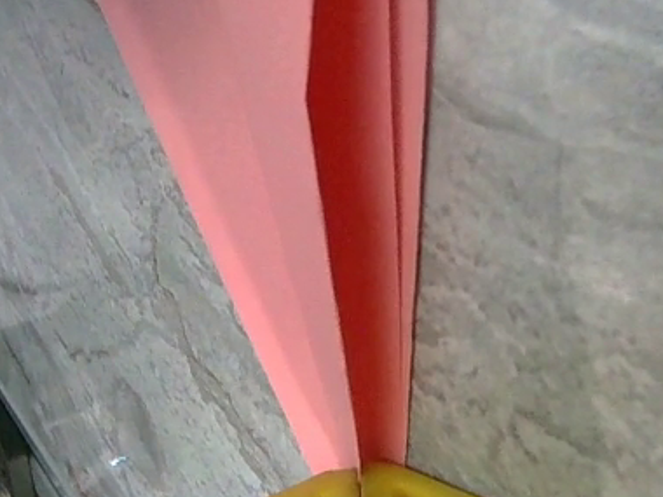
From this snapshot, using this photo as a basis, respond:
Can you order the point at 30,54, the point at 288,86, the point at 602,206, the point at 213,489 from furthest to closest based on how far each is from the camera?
the point at 30,54 → the point at 213,489 → the point at 288,86 → the point at 602,206

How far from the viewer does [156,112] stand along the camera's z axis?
119 millimetres

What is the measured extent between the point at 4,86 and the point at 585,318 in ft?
0.59

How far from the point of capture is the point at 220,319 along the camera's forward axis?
0.12 metres

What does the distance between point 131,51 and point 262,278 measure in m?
0.05

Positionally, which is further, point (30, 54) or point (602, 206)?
point (30, 54)

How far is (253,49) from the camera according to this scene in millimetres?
89

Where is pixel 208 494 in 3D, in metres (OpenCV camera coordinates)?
(-0.026, 0.053, 0.147)

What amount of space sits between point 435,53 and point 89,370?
6.27 inches

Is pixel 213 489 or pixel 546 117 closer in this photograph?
pixel 546 117

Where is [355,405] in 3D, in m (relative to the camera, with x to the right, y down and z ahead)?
(0.003, 0.021, 0.090)

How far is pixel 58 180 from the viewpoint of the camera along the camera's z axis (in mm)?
174

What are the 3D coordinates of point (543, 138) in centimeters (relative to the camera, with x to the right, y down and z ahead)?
(1.9, -1.0, 6.1)

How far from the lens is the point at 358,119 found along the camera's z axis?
7.7 cm

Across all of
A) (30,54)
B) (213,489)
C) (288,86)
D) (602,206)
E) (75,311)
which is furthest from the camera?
(75,311)

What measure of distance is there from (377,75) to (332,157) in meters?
0.01

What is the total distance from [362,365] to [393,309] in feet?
0.04

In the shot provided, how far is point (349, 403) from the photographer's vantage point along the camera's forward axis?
0.299 ft

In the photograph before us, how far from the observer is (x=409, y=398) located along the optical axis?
0.09m

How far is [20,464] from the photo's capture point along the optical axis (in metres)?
0.31

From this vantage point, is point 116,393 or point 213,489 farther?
point 116,393

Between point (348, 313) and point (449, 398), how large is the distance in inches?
0.65

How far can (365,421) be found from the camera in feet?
0.29
